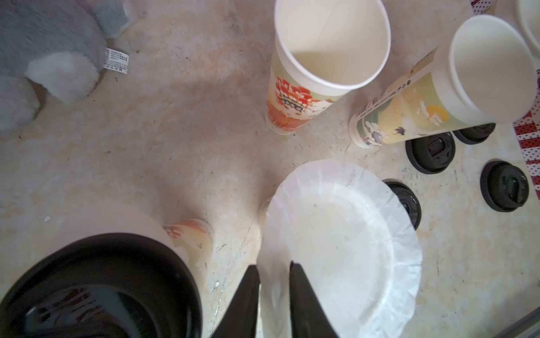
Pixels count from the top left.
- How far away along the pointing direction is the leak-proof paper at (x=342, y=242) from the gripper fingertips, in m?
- 0.023 meters
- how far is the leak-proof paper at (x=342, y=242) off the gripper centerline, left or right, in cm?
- right 4.3 centimeters
